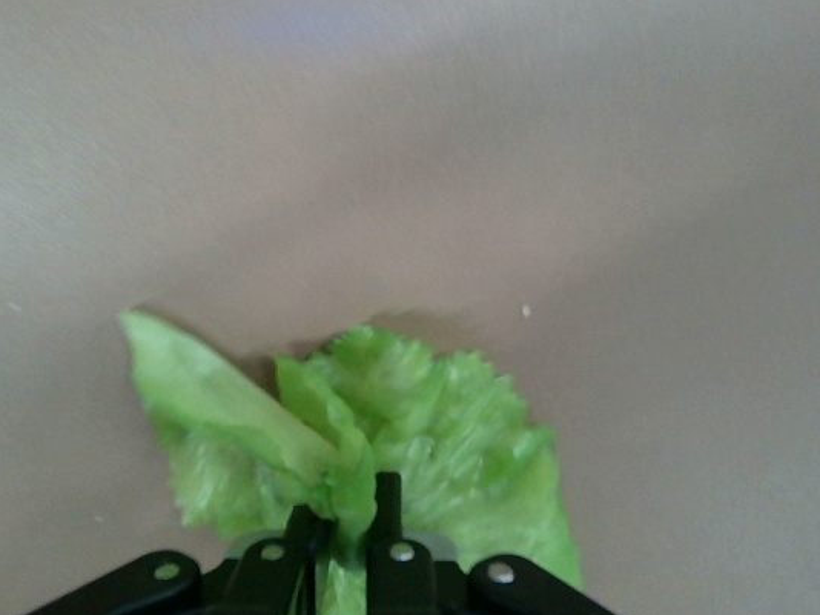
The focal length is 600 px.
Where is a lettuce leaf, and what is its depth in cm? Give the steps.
Position in the image: (370, 405)
Edges: (179, 503), (519, 398)
Span in the image = sqrt((519 - 179)**2 + (503 - 398)**2) = 356 px
Physical span ~ 9.5 cm
Depth = focal length * physical span / span in the image = 600 * 9.5 / 356 = 16.0 cm
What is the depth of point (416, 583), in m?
0.11
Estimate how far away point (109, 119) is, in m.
0.14
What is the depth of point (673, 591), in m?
0.19
